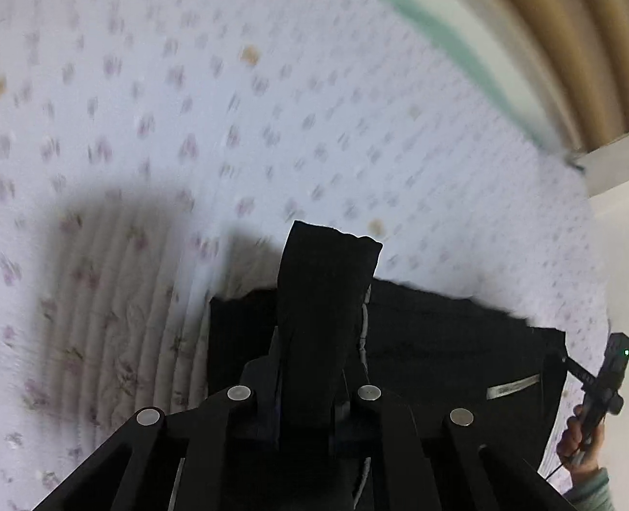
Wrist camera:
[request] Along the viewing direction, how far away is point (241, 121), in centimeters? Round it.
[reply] 20
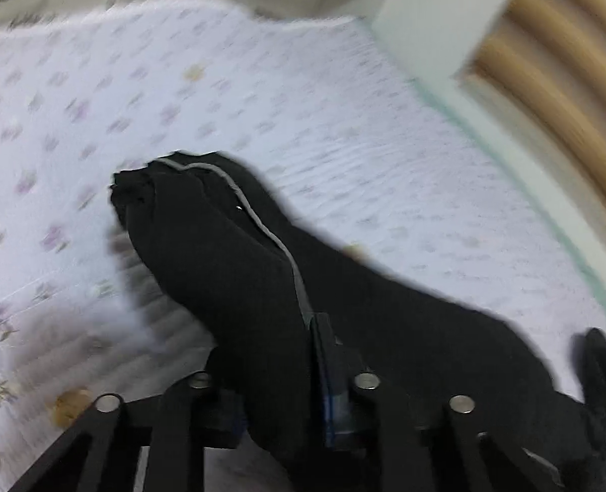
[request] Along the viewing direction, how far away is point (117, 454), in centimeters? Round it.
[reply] 5
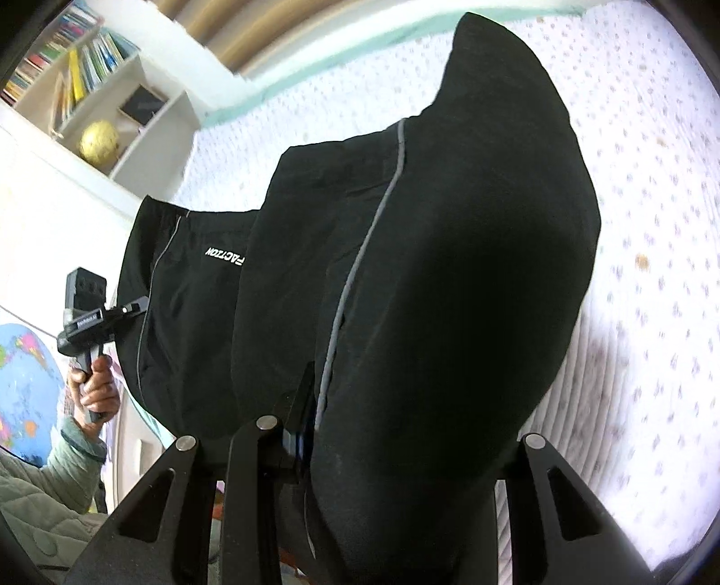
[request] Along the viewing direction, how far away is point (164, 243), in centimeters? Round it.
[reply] 23
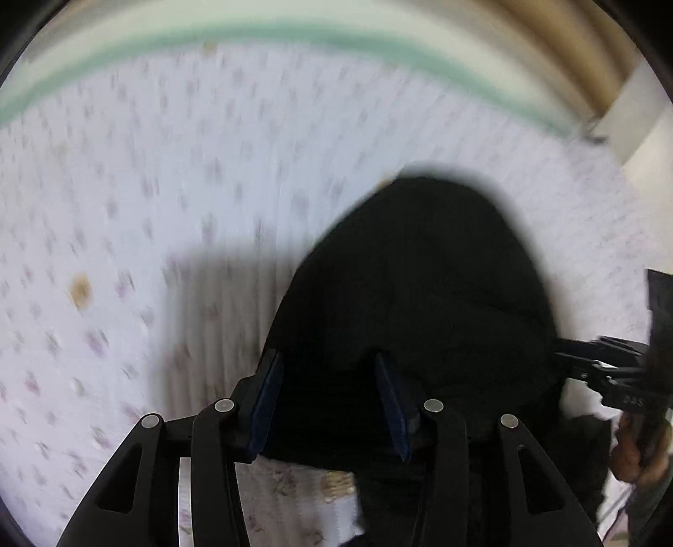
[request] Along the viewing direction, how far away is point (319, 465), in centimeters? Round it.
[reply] 11
